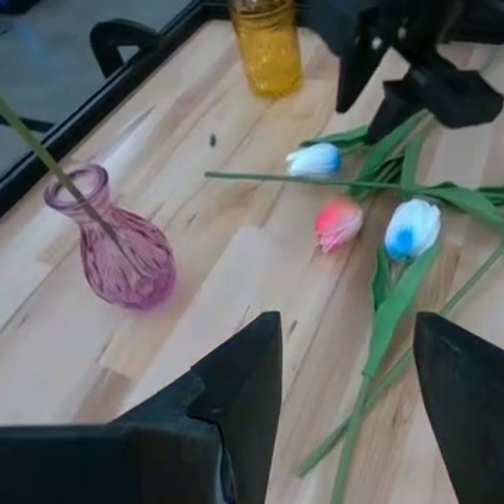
Question: Along the gripper's pointing direction, would the leaf at [394, 307] lie beyond a 0.3 m advance? Format: JSON
Answer: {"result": false}

Question: Along the gripper's forward direction, how far do the fingertips have left to the purple vase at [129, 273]? Answer in meters. Format: JSON
Answer: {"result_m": 0.180}

Question: The leaf at [394, 307] is on the left or the right of the end effector? Format: JSON
Answer: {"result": "right"}

Question: Where's the purple vase relative to the claw, left or right? Format: JSON
Answer: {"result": "left"}

Question: what's the side-to-side gap from the fingers to the white tulip at [412, 230]
Answer in meters. Format: JSON Use signs: + is right.
Answer: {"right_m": 0.063}

Question: What forward advance puts the fingertips level with the white tulip at [412, 230]? Answer in meters. Format: JSON
Answer: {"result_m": 0.209}

